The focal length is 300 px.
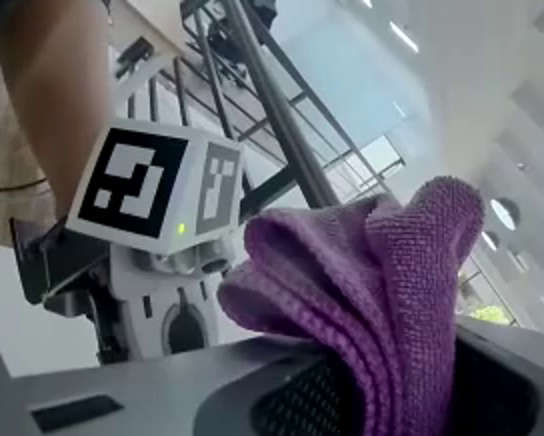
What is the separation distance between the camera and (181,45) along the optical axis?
129.2 centimetres

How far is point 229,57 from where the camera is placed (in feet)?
11.063

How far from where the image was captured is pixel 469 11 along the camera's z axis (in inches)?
93.02

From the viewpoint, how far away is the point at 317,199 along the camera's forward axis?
87.0 cm

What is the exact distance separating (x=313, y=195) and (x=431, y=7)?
2909 millimetres

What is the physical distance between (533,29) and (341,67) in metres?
4.564

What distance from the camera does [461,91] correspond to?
361.9 cm

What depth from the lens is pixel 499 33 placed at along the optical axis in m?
2.619

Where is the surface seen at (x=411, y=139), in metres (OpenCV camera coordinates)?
(2.962, -1.731, 5.999)

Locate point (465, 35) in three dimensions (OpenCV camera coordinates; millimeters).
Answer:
(2150, -2221, 2677)

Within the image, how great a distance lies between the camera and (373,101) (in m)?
6.144

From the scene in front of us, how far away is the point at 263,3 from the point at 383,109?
4074 millimetres

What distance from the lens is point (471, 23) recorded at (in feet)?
8.236

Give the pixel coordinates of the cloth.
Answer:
(371,323)

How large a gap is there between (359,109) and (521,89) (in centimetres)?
351.3
